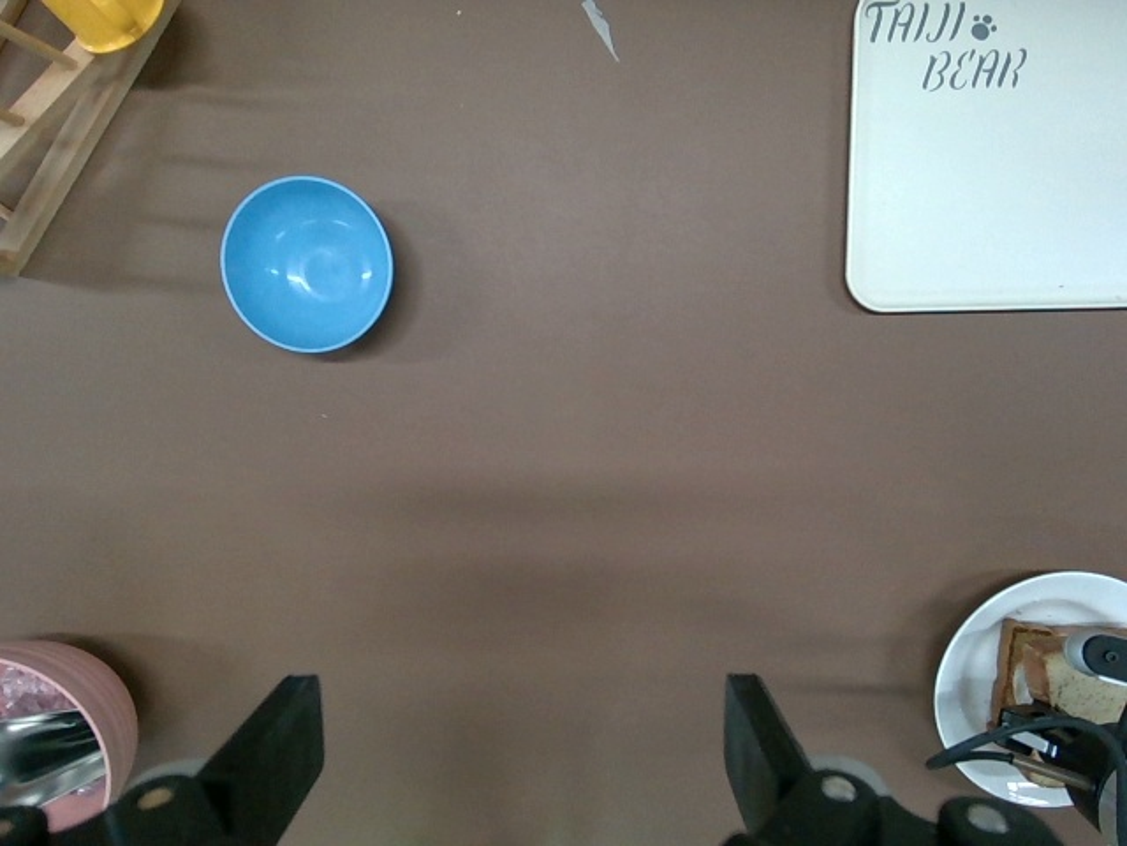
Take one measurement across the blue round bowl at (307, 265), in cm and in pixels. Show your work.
Actual size ≈ 13.8 cm
Opposite edges: (307, 177), (307, 353)
Size in pixels = 353 − 177 = 176 px
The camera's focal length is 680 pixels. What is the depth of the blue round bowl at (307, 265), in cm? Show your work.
Depth = focal length × actual size ÷ size in pixels = 680 × 13.8 ÷ 176 = 53.3 cm
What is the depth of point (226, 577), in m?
0.62
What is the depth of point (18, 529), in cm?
61.3
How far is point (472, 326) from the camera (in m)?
0.58
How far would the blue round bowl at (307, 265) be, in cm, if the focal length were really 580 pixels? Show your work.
Depth = focal length × actual size ÷ size in pixels = 580 × 13.8 ÷ 176 = 45.5 cm
